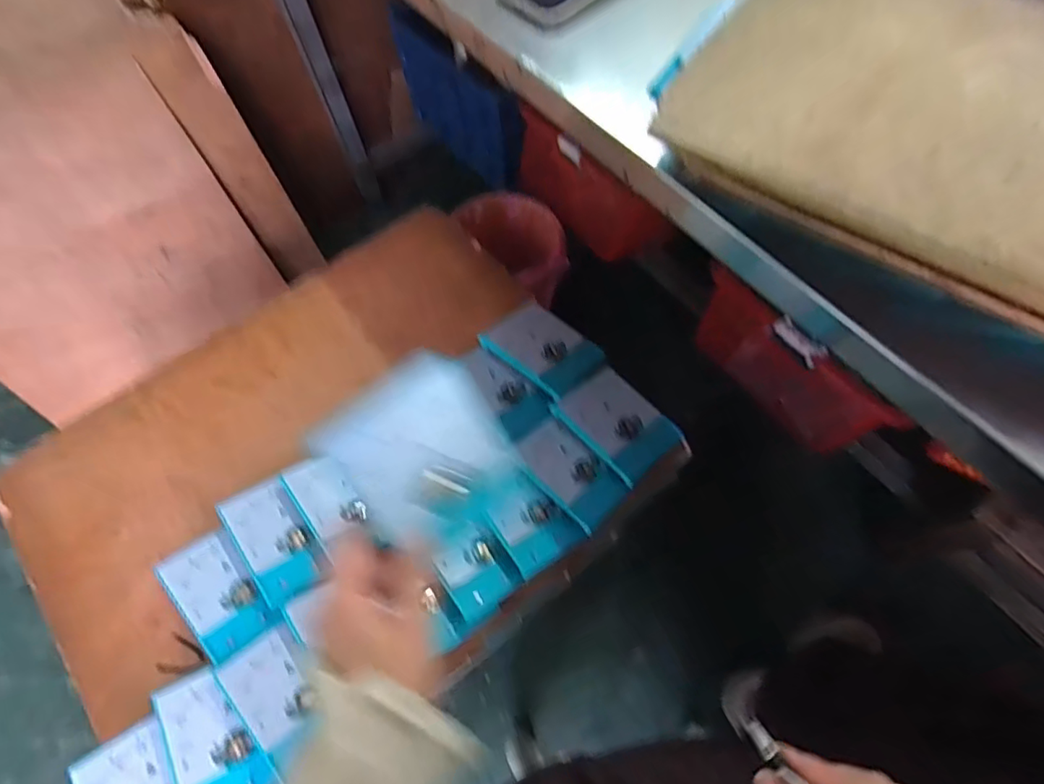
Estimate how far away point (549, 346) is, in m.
0.64
